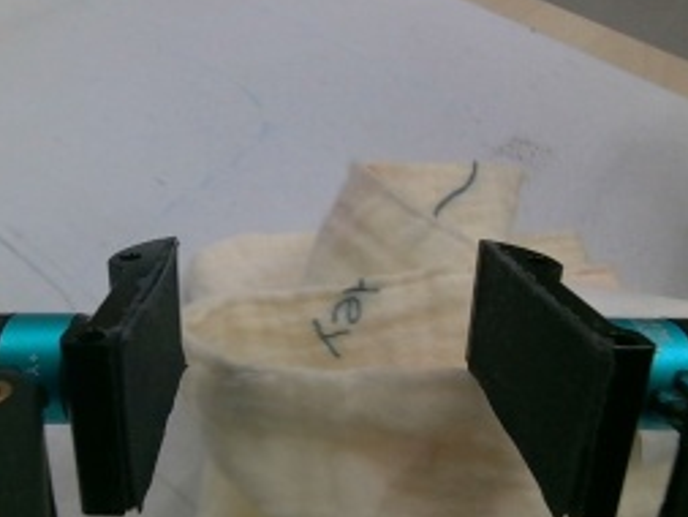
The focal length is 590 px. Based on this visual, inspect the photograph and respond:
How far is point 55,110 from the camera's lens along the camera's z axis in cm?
23.9

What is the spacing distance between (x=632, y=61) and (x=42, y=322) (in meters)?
0.427

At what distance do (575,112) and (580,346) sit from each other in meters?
0.284

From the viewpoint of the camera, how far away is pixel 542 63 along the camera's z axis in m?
0.360

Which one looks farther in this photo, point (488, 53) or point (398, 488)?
point (488, 53)

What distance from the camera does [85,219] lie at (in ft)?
0.671

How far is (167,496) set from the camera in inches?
5.97

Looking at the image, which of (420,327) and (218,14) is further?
(218,14)

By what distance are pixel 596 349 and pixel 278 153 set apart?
197mm

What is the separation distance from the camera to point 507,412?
0.091m

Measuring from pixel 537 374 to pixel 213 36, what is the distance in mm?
273

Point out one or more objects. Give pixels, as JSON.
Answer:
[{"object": "cloth", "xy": [373, 379]}]

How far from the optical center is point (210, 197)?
22.7cm

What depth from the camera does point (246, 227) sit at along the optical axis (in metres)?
0.221

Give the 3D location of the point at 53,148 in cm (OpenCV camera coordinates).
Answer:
(-11.7, -4.4, 22.4)

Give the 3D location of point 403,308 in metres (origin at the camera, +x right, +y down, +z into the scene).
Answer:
(0.012, 0.010, 0.125)

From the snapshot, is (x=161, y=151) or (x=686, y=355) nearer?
(x=686, y=355)

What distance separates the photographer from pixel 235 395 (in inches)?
3.76
